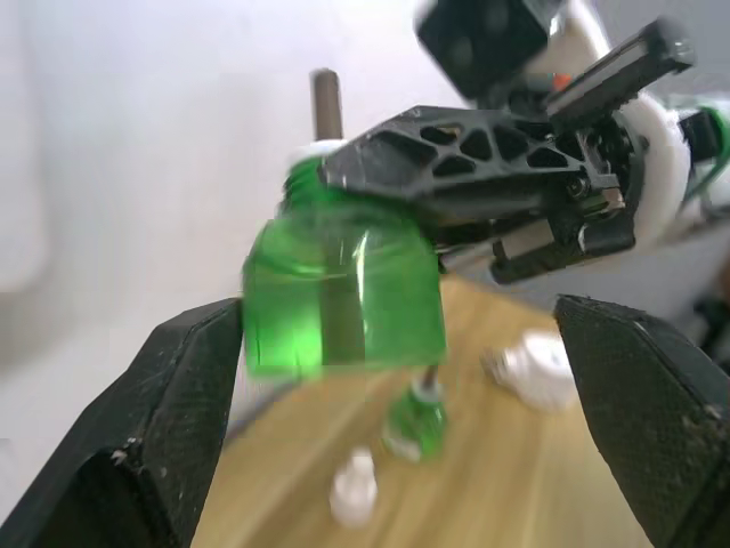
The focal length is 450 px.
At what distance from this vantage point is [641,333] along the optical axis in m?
0.074

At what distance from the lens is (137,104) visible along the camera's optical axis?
175mm

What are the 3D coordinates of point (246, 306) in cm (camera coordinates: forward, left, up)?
(9.6, 2.4, -0.7)

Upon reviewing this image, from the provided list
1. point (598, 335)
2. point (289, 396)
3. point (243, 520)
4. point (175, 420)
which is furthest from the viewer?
point (289, 396)

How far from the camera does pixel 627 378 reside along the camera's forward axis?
0.248 ft

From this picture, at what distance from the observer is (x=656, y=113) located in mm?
138

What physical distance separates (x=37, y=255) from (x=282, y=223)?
10.6 centimetres

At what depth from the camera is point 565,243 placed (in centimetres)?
12.8

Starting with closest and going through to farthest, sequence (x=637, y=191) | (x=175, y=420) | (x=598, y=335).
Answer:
(x=175, y=420)
(x=598, y=335)
(x=637, y=191)

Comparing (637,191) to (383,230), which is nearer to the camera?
(383,230)

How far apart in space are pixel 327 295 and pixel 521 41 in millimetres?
106

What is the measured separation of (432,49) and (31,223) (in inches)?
5.63

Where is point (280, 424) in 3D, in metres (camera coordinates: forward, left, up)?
(0.324, 0.058, -0.107)

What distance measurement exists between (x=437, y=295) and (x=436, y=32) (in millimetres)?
96

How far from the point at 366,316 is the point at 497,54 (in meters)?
0.103

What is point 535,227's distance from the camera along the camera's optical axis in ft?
0.437

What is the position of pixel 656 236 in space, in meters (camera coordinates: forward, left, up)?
(0.149, -0.098, 0.013)

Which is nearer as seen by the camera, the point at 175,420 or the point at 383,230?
the point at 175,420

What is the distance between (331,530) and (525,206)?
226mm

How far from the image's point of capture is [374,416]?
1.132ft

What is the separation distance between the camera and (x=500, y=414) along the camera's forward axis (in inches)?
14.59

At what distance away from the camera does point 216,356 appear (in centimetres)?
8.0

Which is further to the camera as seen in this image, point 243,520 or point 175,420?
point 243,520
